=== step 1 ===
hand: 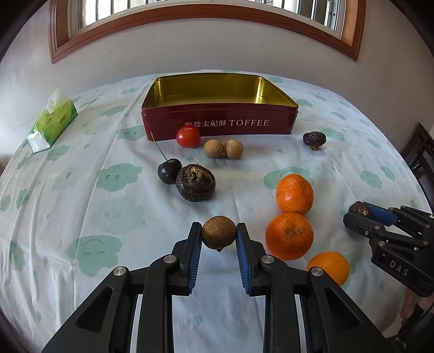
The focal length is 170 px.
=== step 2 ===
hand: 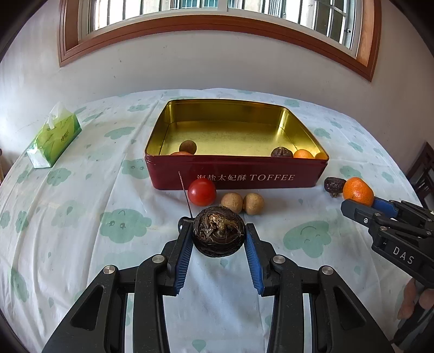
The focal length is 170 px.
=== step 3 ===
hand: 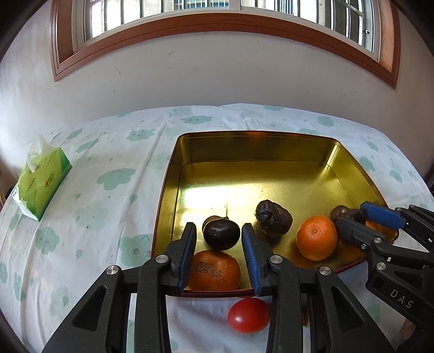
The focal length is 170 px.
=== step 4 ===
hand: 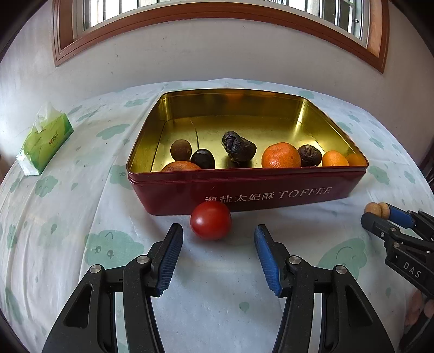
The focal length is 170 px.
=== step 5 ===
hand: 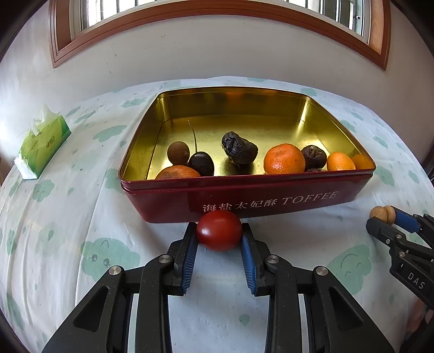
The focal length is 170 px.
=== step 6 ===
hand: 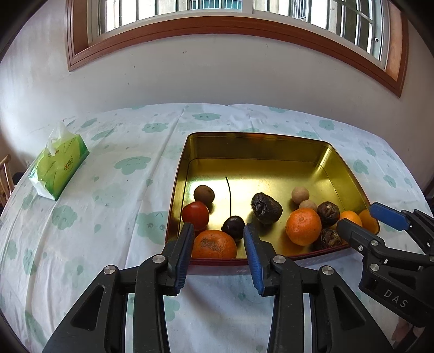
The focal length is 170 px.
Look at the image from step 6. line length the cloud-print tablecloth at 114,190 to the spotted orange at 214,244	178mm.
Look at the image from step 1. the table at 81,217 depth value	139mm.
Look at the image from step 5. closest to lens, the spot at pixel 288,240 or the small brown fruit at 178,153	The spot at pixel 288,240.
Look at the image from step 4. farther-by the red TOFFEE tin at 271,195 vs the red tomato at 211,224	21mm.
